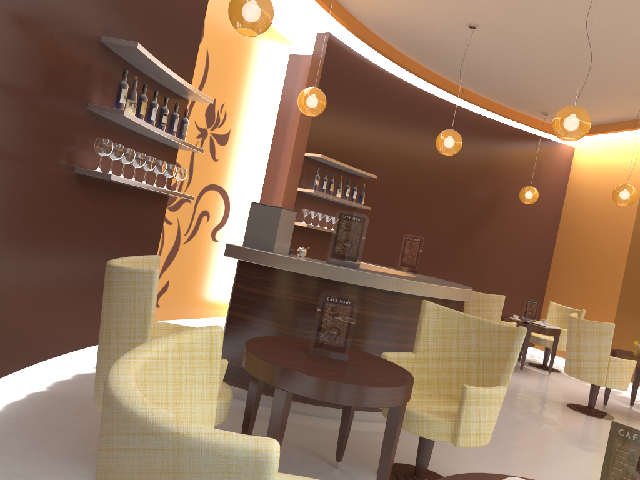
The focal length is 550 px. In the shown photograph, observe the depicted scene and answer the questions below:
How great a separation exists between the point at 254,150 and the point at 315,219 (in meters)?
1.20

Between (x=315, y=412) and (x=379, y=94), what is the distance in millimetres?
5137

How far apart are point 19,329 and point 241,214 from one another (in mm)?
4078

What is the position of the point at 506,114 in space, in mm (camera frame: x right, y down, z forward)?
(3075, -2066, 9136)

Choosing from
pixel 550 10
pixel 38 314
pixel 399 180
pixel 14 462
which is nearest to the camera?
pixel 14 462

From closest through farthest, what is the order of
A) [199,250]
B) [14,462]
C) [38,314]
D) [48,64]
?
1. [14,462]
2. [48,64]
3. [38,314]
4. [199,250]

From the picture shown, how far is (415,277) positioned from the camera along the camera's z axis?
4.86m

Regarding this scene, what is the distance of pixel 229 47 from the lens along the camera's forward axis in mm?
6453

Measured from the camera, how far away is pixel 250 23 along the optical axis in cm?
354

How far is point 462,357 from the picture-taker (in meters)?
3.46

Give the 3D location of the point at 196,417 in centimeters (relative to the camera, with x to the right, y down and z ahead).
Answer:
(-28, 40, 126)

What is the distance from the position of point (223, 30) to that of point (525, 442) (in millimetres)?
5197

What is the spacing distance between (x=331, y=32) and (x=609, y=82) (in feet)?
12.0

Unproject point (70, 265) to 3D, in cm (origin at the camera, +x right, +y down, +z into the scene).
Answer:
(-170, 17, 379)

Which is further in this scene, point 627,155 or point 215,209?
point 627,155

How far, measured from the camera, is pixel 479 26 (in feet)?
20.7

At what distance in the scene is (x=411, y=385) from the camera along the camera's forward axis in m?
2.66

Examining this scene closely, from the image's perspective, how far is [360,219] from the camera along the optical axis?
13.7 feet

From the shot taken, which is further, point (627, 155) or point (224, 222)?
point (627, 155)

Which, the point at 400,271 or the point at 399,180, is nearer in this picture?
the point at 400,271

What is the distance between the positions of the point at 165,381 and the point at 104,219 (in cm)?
324

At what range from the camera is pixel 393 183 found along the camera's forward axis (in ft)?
27.2

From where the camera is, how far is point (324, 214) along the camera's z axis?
7.38m
